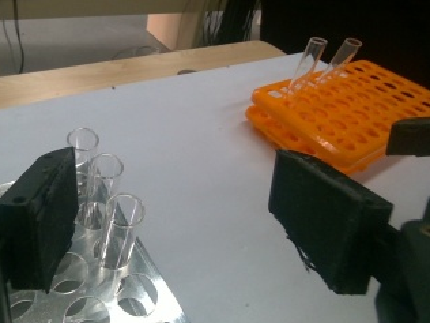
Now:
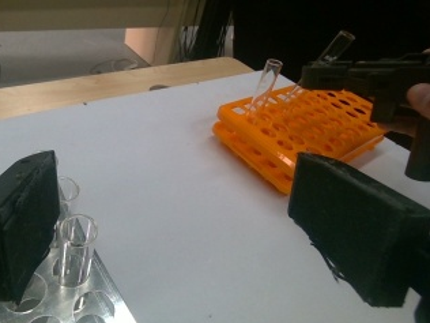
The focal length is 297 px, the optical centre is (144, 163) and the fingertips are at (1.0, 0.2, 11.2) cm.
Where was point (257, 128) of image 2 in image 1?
[295, 113]
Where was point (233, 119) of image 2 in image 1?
[269, 103]
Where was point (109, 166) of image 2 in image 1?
[140, 150]
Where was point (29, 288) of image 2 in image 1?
[66, 270]
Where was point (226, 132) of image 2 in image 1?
[260, 117]
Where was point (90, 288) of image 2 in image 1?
[131, 271]
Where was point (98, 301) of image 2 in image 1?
[136, 285]
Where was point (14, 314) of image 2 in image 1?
[56, 294]
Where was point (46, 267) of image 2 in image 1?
[87, 248]
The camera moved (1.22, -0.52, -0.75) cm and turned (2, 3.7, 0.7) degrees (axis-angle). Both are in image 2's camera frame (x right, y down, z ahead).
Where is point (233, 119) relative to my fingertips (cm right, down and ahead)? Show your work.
Match in image 1: (269, 103)
Lens distortion: small
With the camera's turn undone = (269, 103) rotated by (-2, -3.7, -0.7) degrees = (246, 114)
Disparity in x = 246 - 233 = 13 px
Pixels from centre = 246 - 144 = 102 px
Depth = (focal length · move right - pixels from centre · move ahead) / disparity = (297 · 1.22 - 102 · (-0.75)) / 13 = (362.34 - (-76.5)) / 13 = 438.84 / 13 = 33.8 cm
Right of the camera = (x - centre x) · depth / focal length = (233 - 144) · 33.8 / 297 = 10.1 cm
Down from the camera = (y - centre y) · depth / focal length = (119 - 163) · 33.8 / 297 = -5.0 cm
Offset = (right, down, depth) - fingertips = (10.1, -5.0, 33.8) - (1.0, 0.2, 11.2) = (9.1, -5.2, 22.6) cm
Would the fingertips close on that exact spot? no
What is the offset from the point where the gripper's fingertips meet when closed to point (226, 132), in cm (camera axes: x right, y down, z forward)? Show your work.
Match in image 1: (260, 117)
Lens distortion: small, but the shift is too small to rely on once the turn is undone
Depth by eye ≈ 35.5 cm
Right of the camera = (x - centre x) · depth / focal length = (226 - 144) · 35.5 / 297 = 9.8 cm
Down from the camera = (y - centre y) · depth / focal length = (132 - 163) · 35.5 / 297 = -3.7 cm
Offset = (right, down, depth) - fingertips = (9.8, -3.7, 35.5) - (1.0, 0.2, 11.2) = (8.8, -3.9, 24.3) cm
Would the fingertips close on that exact spot? no
